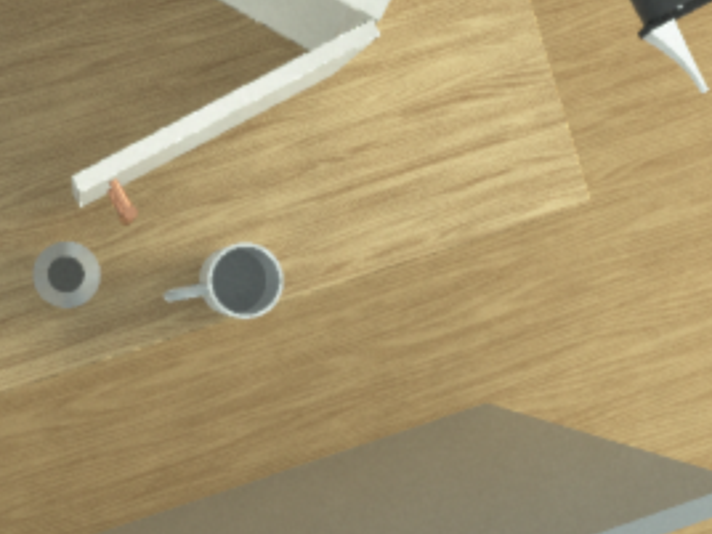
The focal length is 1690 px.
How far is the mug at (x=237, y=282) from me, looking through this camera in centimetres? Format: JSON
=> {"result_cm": 156}
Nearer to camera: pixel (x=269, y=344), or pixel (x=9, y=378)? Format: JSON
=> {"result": "pixel (x=9, y=378)"}
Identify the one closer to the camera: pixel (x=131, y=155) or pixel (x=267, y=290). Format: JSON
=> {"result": "pixel (x=131, y=155)"}
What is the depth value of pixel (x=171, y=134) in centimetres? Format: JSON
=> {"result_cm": 129}
